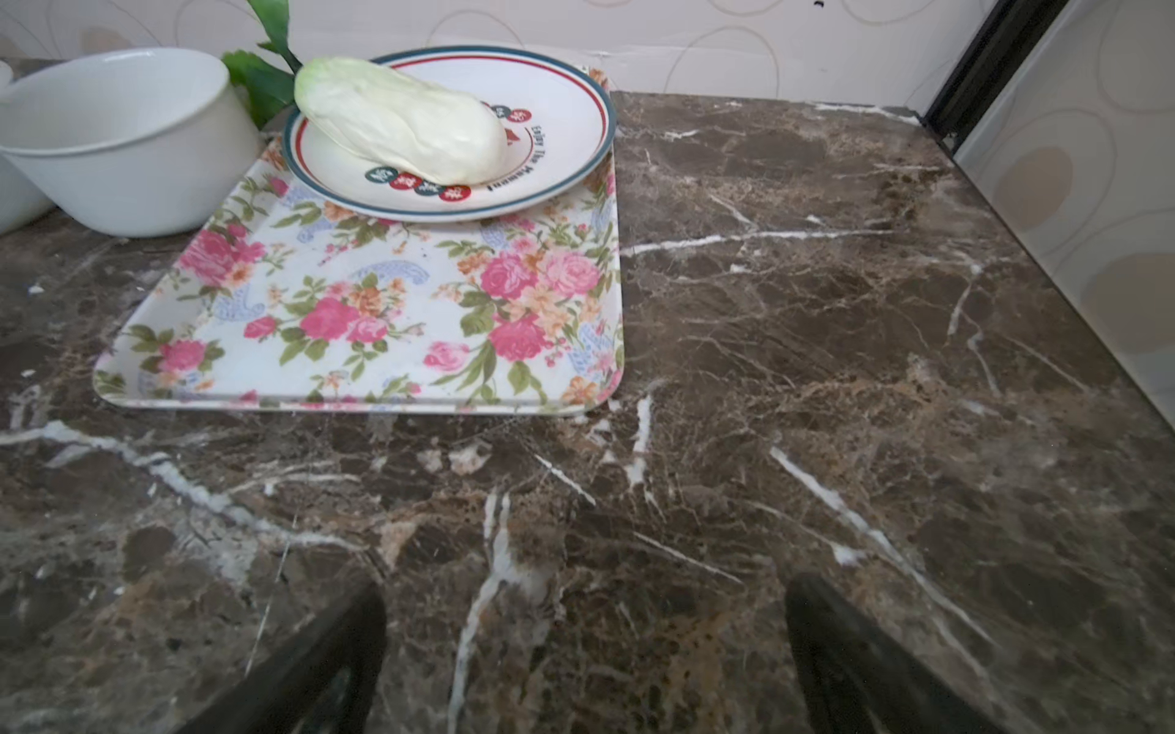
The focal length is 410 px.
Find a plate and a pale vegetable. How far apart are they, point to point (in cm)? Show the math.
Plate: pixel (548, 103), depth ≈ 29.9 cm
Pale vegetable: pixel (406, 123), depth ≈ 21.7 cm
Difference across the image ≈ 9.0 cm
Depth difference = 29.9 - 21.7 = 8.2 cm
Distance = √(difference across the image² + depth difference²) = √(9.0² + 8.2²) = 12.2 cm
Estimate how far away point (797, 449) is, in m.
0.170
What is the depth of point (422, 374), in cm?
18.2
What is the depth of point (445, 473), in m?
0.161
